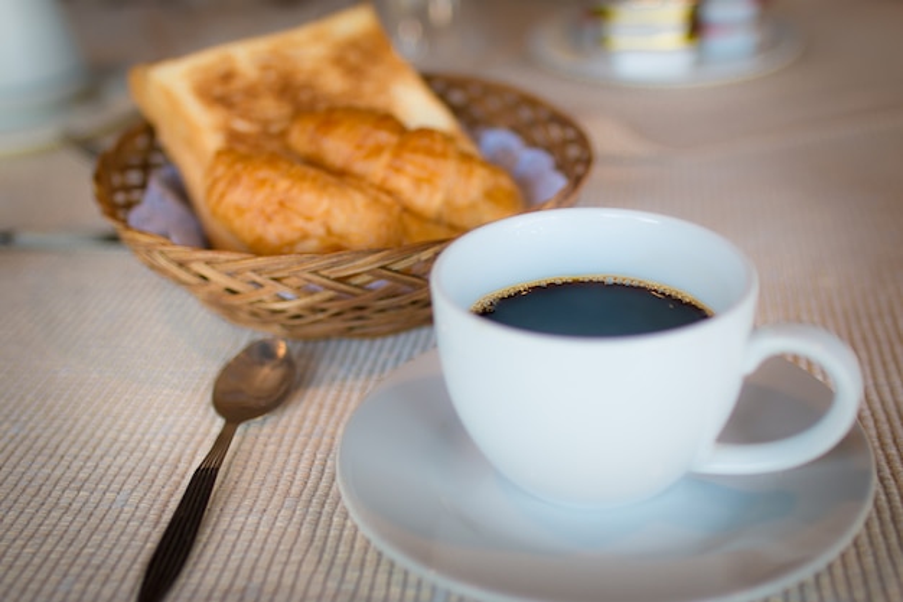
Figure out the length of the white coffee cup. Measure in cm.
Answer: 11.8 cm.
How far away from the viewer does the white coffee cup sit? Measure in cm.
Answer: 34.8 cm.
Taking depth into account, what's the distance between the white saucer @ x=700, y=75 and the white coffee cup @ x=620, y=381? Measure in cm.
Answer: 42.4 cm.
